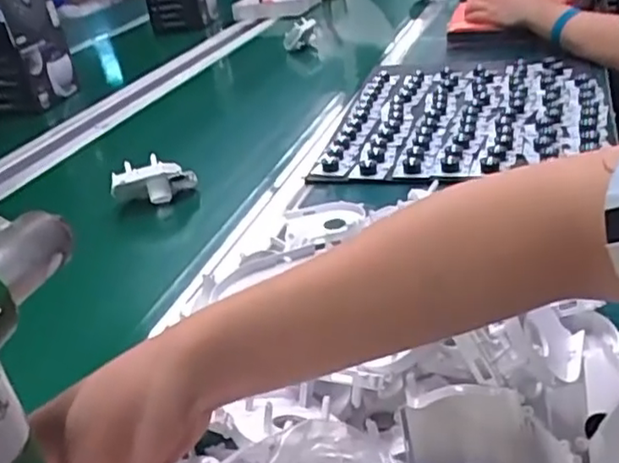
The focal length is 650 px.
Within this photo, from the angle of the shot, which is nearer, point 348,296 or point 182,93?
point 348,296

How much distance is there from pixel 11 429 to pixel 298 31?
118.5cm

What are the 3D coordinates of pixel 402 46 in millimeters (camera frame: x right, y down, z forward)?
(218, -434, 1535)

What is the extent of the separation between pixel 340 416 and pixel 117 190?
1.500 feet

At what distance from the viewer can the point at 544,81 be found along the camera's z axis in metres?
0.934

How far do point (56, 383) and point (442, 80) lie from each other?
81.4 centimetres

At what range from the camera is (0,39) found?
112.8 centimetres

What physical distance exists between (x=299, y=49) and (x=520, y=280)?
3.663 ft

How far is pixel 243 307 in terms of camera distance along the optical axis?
11.49 inches

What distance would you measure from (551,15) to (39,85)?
3.173 ft

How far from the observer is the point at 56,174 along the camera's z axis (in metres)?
1.175

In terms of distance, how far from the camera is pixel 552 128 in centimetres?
78.6

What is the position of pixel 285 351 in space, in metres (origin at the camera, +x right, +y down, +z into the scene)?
(-0.011, 0.056, 0.306)

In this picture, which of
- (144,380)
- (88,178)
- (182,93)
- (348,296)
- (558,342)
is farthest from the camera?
(182,93)

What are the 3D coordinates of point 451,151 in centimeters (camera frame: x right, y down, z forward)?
(16.8, -9.4, 76.9)

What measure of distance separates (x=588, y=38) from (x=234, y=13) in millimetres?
971

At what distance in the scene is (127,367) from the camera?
282 millimetres

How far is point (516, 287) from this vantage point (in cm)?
32.4

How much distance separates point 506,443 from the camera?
0.360m

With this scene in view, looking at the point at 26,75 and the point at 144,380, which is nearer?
the point at 144,380

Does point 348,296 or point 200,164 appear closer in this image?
point 348,296

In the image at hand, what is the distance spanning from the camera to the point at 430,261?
0.310 m

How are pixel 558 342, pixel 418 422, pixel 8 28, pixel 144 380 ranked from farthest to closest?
pixel 8 28 → pixel 558 342 → pixel 418 422 → pixel 144 380
